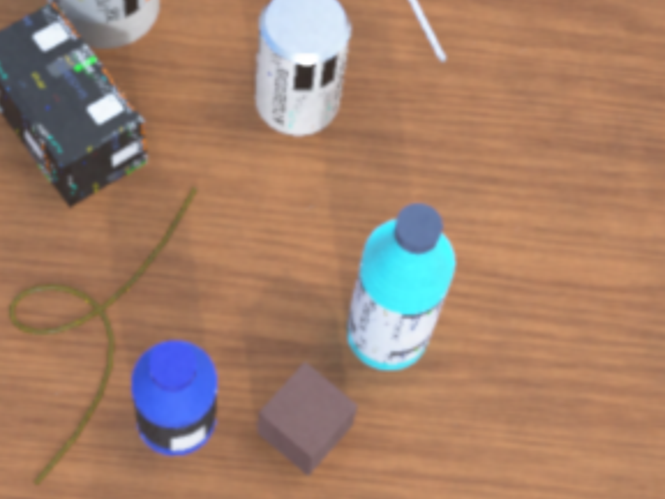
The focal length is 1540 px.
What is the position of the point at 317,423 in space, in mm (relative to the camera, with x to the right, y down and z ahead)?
(-10, 119, 1067)

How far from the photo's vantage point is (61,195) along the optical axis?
1.168 meters

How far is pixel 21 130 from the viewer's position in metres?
1.158

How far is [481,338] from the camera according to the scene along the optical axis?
1.151 metres

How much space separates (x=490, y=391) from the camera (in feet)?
3.725

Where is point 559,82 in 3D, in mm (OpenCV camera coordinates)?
(186, -136, 1242)

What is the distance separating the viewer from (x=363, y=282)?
1032 millimetres

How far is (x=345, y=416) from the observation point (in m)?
1.071

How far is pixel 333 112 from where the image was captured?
1198mm

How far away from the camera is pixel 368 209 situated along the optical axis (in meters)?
1.186

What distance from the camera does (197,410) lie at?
1.029 meters
